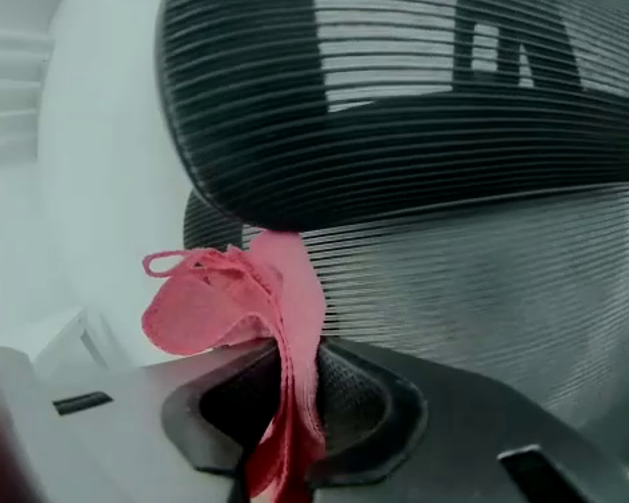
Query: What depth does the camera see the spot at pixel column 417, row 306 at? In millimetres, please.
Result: 109
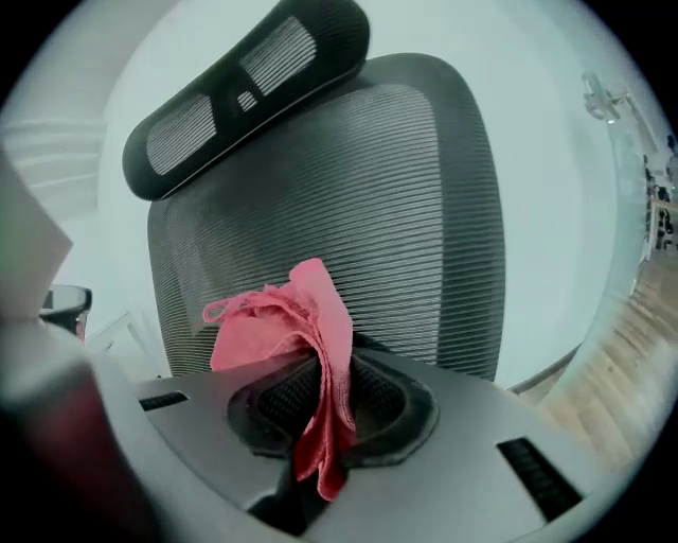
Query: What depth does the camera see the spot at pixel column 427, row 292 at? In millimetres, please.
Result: 102
